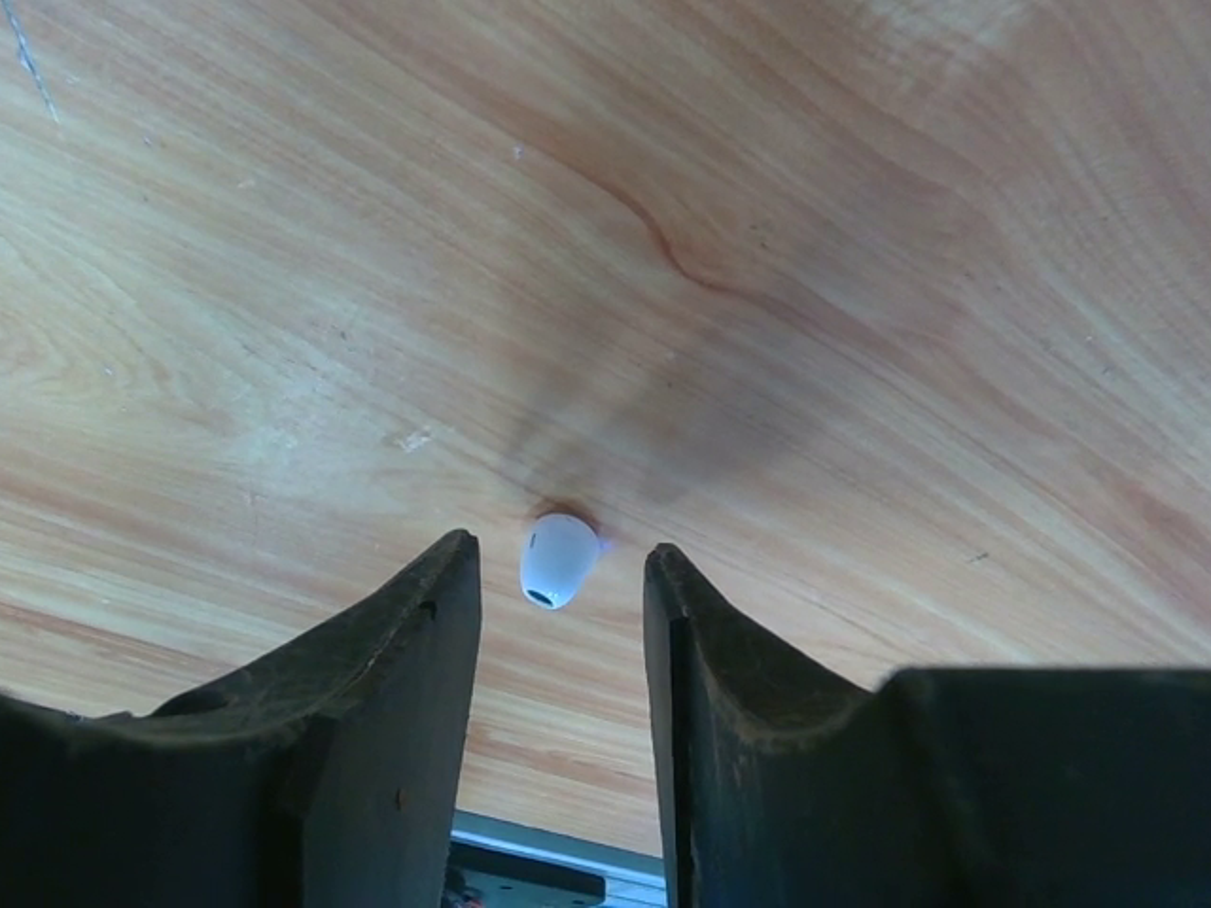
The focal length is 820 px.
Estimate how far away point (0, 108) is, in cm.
10.3
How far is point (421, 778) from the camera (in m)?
0.101
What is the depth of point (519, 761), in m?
0.274
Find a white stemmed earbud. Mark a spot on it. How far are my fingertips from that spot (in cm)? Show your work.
Where the fingertips would meet: at (559, 548), depth ≈ 14.9 cm
White stemmed earbud: at (562, 543), depth ≈ 16.0 cm
Ahead = object depth − fingertip depth = 16.0 − 14.9 = 1.1 cm
Right of the fingertips ≈ 0.0 cm
Down from the fingertips ≈ 0.1 cm
Distance = √(ahead² + right² + down²) = √(1.1² + 0.0² + 0.1²) = 1.1 cm
